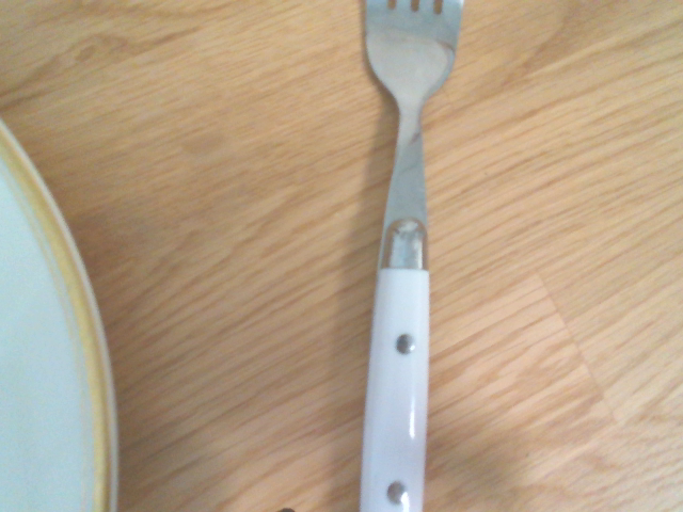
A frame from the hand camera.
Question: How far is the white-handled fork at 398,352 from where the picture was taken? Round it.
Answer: Looks like 6 inches.

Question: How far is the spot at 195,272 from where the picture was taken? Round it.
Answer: Looks like 7 inches.

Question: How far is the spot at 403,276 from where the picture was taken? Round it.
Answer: Looks like 6 inches.

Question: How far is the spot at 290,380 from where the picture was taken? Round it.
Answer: Looks like 7 inches.

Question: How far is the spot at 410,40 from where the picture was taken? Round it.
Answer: Looks like 7 inches.

